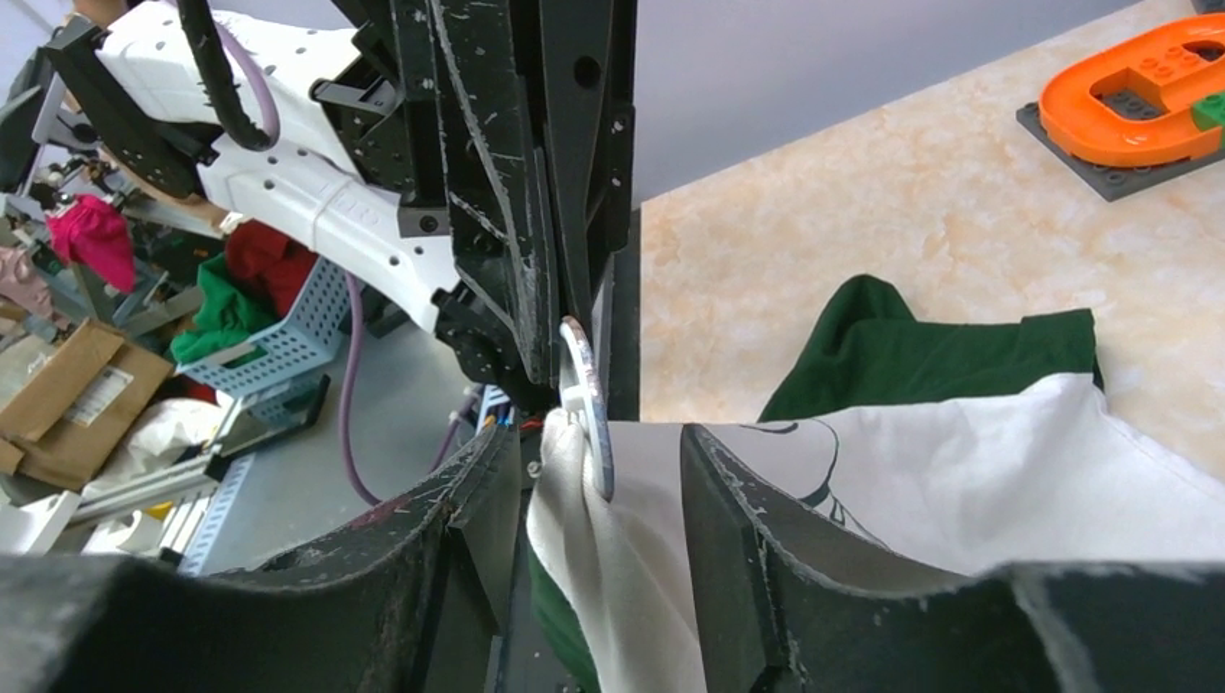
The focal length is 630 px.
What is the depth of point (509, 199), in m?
0.153
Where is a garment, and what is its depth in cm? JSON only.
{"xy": [925, 478], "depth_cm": 34.9}
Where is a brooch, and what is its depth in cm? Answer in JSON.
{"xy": [585, 393], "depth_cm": 13.9}
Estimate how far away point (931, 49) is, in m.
0.632
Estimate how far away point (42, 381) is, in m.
1.156
